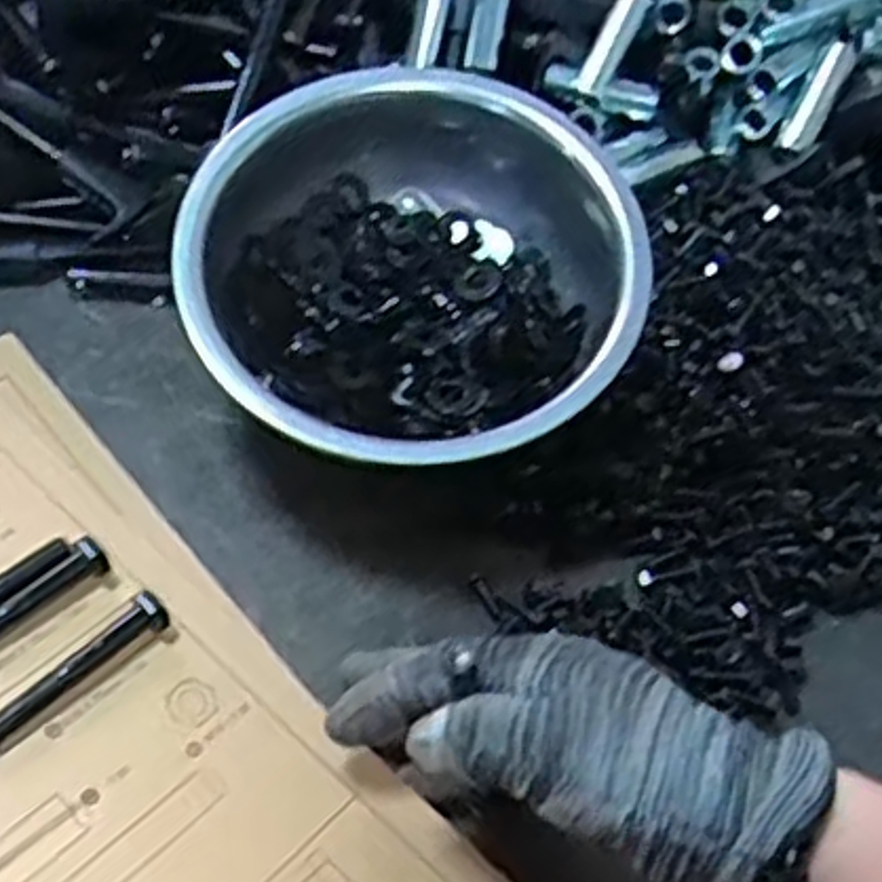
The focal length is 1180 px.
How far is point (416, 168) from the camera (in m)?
0.436
